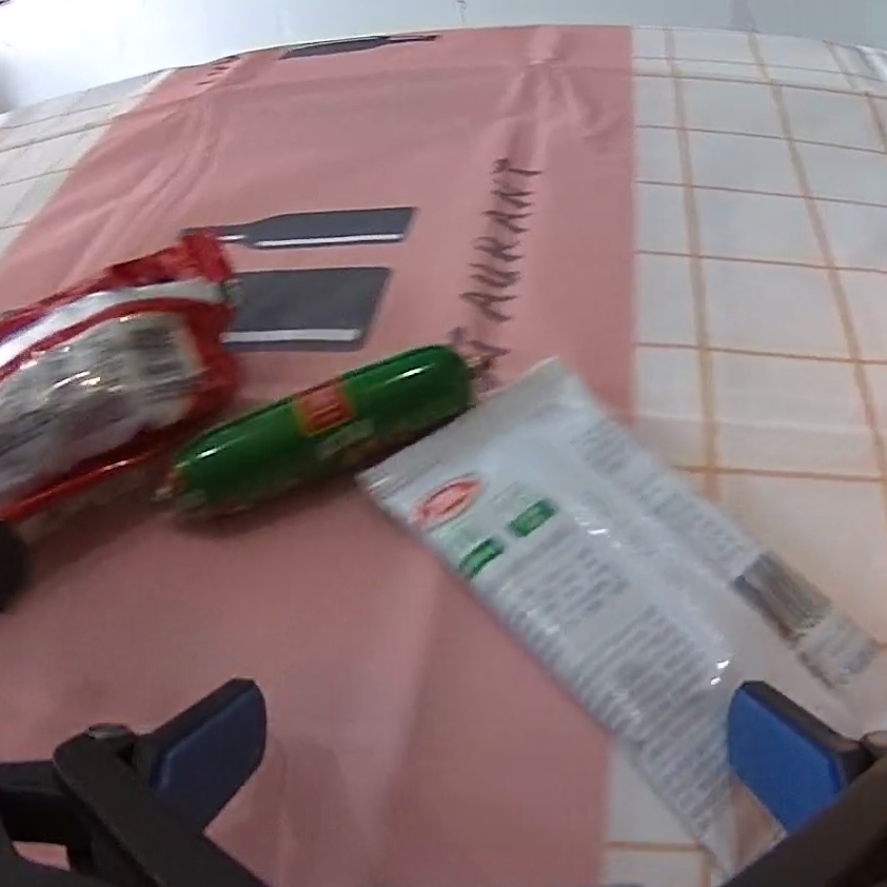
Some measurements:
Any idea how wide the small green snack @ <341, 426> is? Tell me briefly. About 22 millimetres across.
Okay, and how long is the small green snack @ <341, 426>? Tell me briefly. 86 millimetres end to end.
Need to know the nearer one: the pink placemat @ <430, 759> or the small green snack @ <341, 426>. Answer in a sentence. I'd say the pink placemat.
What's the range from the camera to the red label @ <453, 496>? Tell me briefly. Maybe 196 millimetres.
